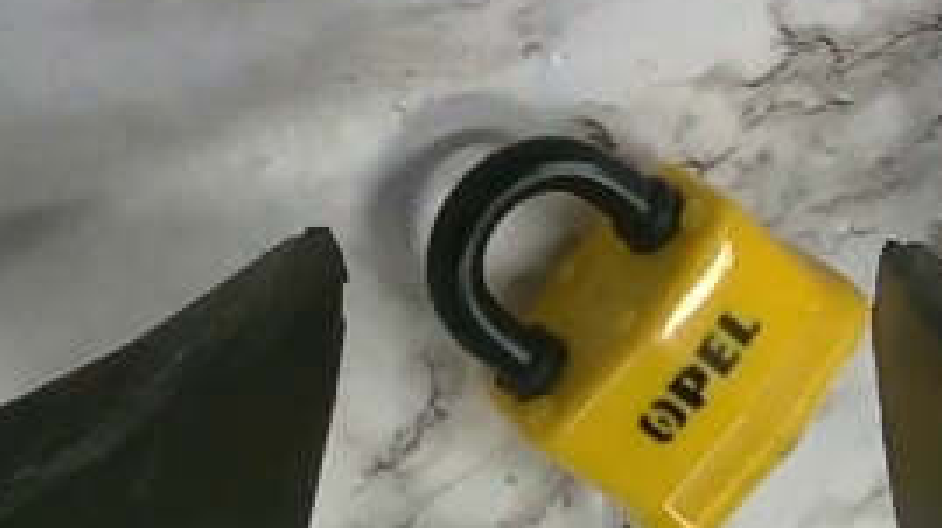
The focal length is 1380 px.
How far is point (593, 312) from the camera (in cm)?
19.3
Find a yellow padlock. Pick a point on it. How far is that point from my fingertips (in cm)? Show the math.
Where the fingertips would meet: at (608, 277), depth ≈ 14.9 cm
Yellow padlock: at (684, 340), depth ≈ 18.9 cm
Forward = object depth - fingertip depth = 18.9 - 14.9 = 4.0 cm
Right of the fingertips ≈ 0.9 cm
Down from the fingertips ≈ 1.4 cm
Distance = √(forward² + right² + down²) = √(4.0² + 0.9² + 1.4²) = 4.3 cm
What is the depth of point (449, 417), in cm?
20.1
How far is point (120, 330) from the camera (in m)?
0.167
